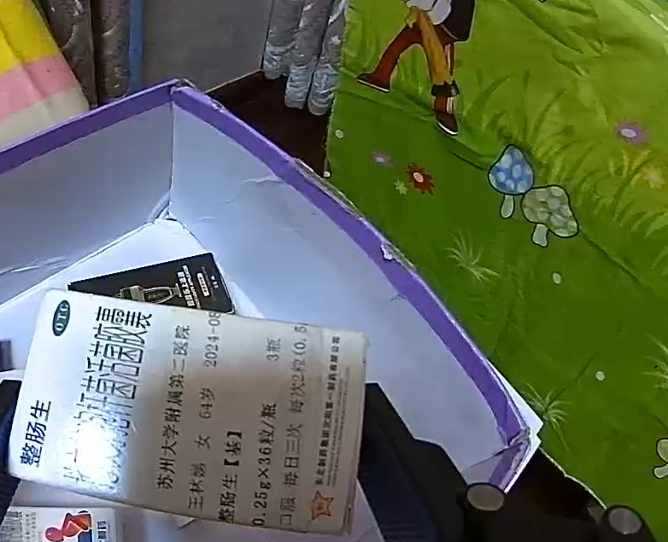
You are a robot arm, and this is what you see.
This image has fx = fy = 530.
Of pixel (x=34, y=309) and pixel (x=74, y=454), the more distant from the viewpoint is pixel (x=34, y=309).
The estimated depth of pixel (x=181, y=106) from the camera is 0.25 meters.
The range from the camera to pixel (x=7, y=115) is 0.20 meters.
